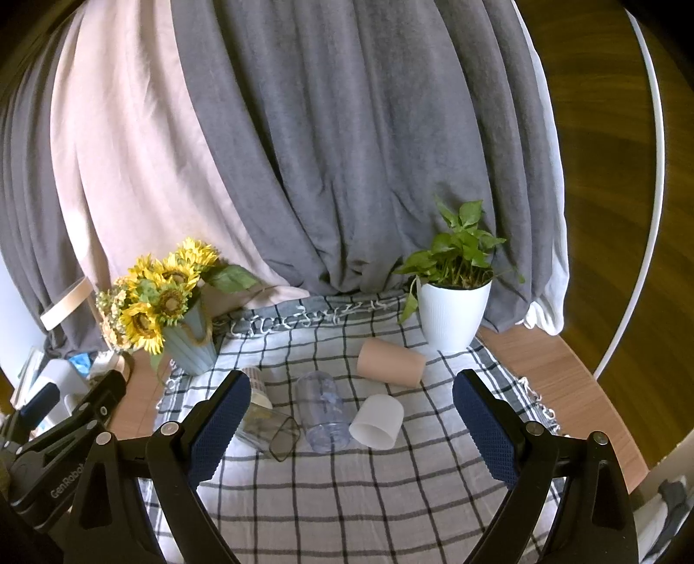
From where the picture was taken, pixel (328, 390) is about 0.38 m away.
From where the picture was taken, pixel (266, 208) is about 0.48 m away.
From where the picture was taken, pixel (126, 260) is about 0.47 m away.
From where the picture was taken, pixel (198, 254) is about 0.44 m away.
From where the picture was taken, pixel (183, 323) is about 0.43 m away.
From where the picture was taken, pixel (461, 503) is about 0.25 m away.
